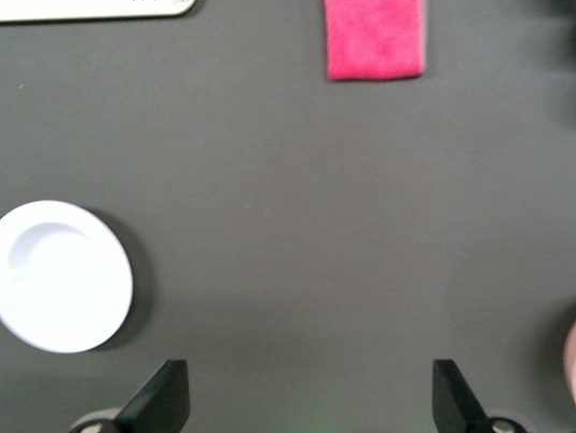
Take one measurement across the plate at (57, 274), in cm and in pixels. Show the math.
Real span ≈ 22.4 cm
Edge pixels: (0, 220), (113, 333)
Apparent span = √((113 - 0)² + (333 - 220)²) = 160 px
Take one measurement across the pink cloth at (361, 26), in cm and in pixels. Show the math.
Real span ≈ 12.0 cm
Edge pixels: (327, 26), (425, 26)
Apparent span = 425 - 327 = 98 px
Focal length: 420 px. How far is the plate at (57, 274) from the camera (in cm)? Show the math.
Depth = focal length × real span / apparent span = 420 × 22.4 / 160 = 58.8 cm
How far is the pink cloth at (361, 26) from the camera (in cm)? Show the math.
Depth = focal length × real span / apparent span = 420 × 12.0 / 98 = 51.4 cm
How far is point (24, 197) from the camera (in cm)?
60.7
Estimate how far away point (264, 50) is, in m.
0.540
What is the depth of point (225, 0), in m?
0.534
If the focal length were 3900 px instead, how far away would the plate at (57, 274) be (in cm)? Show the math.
Depth = focal length × real span / apparent span = 3900 × 22.4 / 160 = 546.0 cm
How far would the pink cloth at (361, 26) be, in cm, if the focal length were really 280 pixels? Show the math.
Depth = focal length × real span / apparent span = 280 × 12.0 / 98 = 34.3 cm
